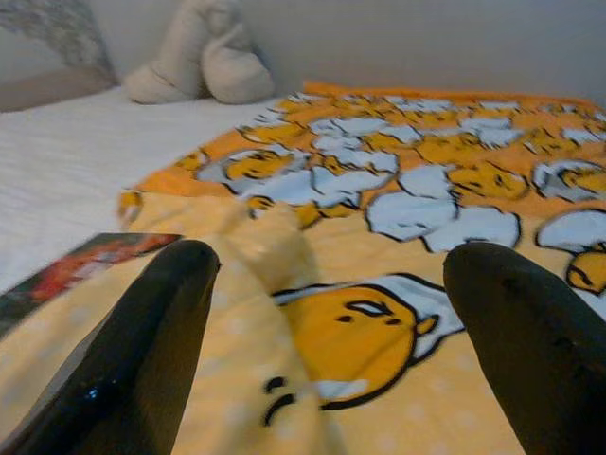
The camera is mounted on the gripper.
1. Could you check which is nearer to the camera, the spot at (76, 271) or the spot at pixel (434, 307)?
spot at pixel (434, 307)
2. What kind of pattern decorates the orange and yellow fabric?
It has a cartoon print of yellow egg-yolk-like characters with white shapes and dark outlines.
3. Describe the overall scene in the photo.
A colorful cartoon-print cloth is spread over a white, bed-like surface, with part of it rumpled in the foreground. A pale, stuffed-looking object sits at the back against a light wall, and a flat item with dark and red colors lies at the left. Two dark gripper fingers reach in from the bottom of the view.
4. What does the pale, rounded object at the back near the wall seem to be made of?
It seems to be made of soft, stuffed fabric, like a plush toy.
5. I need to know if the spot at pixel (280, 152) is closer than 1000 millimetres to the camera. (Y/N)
Y.
